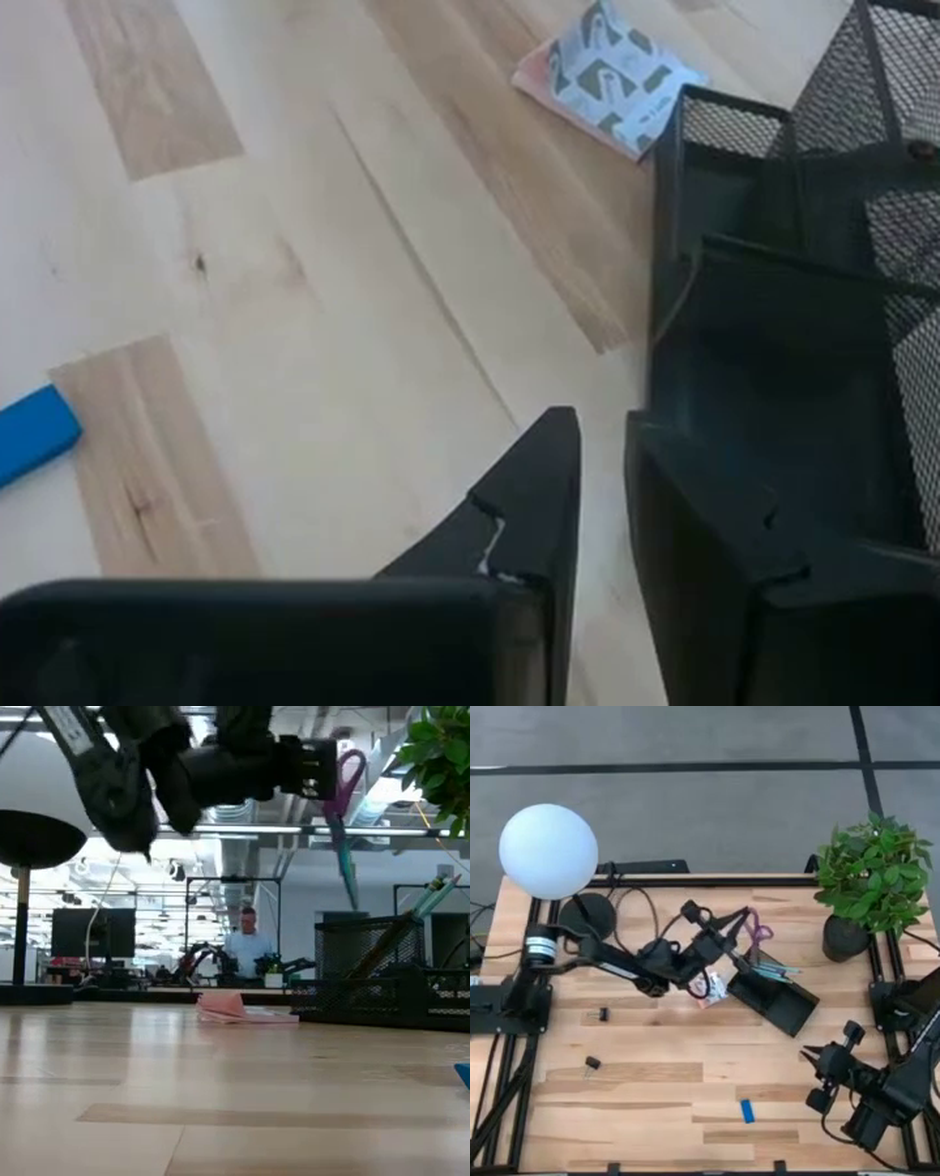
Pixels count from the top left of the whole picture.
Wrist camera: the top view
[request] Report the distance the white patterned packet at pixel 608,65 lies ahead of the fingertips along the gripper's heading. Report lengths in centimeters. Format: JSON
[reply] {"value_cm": 29.2}
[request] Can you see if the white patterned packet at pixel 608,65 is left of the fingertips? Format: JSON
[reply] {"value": false}
